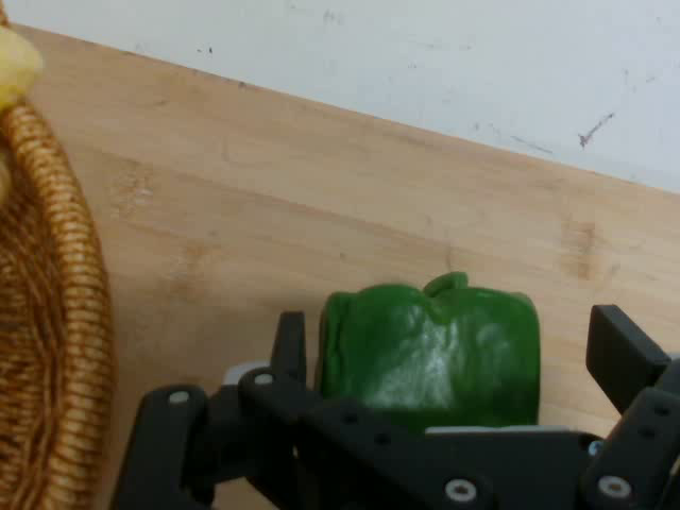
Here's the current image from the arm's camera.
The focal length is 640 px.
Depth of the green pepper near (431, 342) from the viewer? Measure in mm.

Estimated at 171 mm.

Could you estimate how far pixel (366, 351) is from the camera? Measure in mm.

The depth is 170 mm.

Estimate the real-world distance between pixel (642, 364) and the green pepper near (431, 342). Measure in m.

It's about 0.050 m.

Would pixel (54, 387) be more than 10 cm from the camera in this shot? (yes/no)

Yes.

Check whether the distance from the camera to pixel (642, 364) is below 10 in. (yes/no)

Yes.

